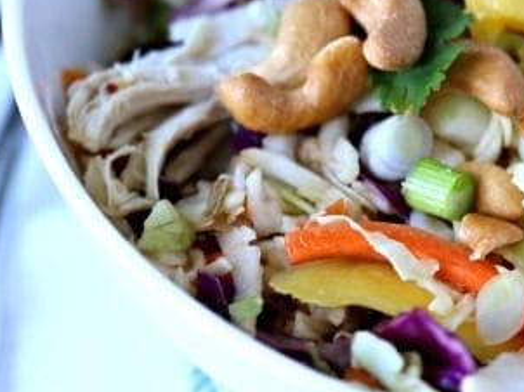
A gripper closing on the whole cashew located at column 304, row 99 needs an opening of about 1.1 centimeters.
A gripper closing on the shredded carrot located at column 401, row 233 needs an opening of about 0.6 centimeters.
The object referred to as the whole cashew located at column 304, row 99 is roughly 2.5 centimeters long.
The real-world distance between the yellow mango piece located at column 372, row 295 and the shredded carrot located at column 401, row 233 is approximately 1.4 centimeters.
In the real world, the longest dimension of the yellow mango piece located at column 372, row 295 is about 4.3 centimeters.
